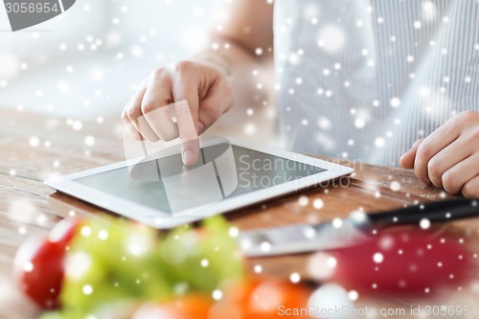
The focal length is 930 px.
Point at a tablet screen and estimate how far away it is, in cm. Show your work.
Location: (246, 175)
Endpoints: (76, 181), (325, 170)
Span in the image = √((325 - 76)² + (181 - 170)²) = 249 px
Actual span ≈ 25.1 cm
Depth = focal length · actual span / span in the image = 930 · 25.1 / 249 = 93.7 cm
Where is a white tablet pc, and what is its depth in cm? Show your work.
Location: (200, 187)
Endpoints: (48, 184), (353, 170)
Span in the image = √((353 - 48)² + (184 - 170)²) = 305 px
Actual span ≈ 30.2 cm
Depth = focal length · actual span / span in the image = 930 · 30.2 / 305 = 92.1 cm
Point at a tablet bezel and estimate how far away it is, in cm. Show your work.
Location: (206, 212)
Endpoints: (45, 183), (353, 171)
Span in the image = √((353 - 45)² + (183 - 171)²) = 308 px
Actual span ≈ 28.8 cm
Depth = focal length · actual span / span in the image = 930 · 28.8 / 308 = 87.0 cm
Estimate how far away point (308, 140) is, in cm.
133.4
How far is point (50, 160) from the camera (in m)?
1.08
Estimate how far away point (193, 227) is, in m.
0.82
